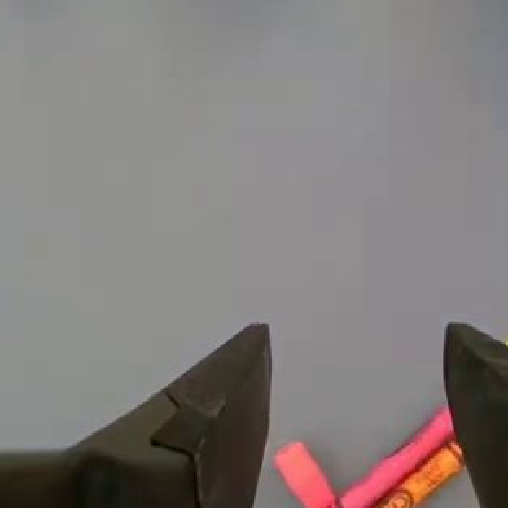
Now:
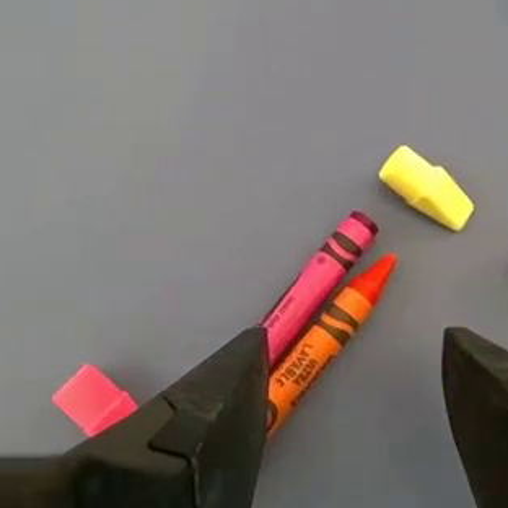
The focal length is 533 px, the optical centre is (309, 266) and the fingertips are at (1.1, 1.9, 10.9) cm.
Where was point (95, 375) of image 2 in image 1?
[303, 450]
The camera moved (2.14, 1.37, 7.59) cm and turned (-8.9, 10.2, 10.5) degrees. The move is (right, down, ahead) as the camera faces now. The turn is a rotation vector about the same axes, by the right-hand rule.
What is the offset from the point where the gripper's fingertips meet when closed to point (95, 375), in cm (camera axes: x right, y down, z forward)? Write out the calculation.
In image 1: (303, 450)
Lens distortion: small
Without the rotation = (303, 450) rotated by (8.9, -10.2, -10.5) degrees = (235, 370)
Parallax in x = 235 - 95 = 140 px
Pixels from centre = 235 - 309 = -74 px
Depth = (focal length * move right - pixels from centre * move ahead) / parallax = (533 * 2.14 - (-74) * 7.59) / 140 = (1140.62 - (-561.66)) / 140 = 1702.28 / 140 = 12.2 cm
Right of the camera = (x - centre x) * depth / focal length = (95 - 309) * 12.2 / 533 = -4.9 cm
Down from the camera = (y - centre y) * depth / focal length = (375 - 266) * 12.2 / 533 = 2.5 cm
From the fingertips = (right, down, depth) - fingertips = (-4.9, 2.5, 12.2) - (1.1, 1.9, 10.9) = (-6.0, 0.6, 1.3) cm
Is that point where the fingertips would close? no
